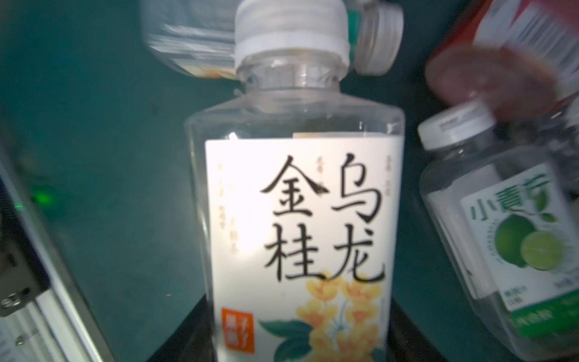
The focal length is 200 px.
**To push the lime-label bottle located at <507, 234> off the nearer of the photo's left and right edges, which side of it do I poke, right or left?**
Left

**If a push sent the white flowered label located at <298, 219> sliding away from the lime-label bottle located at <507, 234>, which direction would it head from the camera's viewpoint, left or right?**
Left

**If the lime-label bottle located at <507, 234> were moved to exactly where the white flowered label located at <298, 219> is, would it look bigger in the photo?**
Yes

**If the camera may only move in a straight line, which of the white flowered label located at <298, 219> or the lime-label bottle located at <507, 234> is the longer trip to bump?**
The lime-label bottle

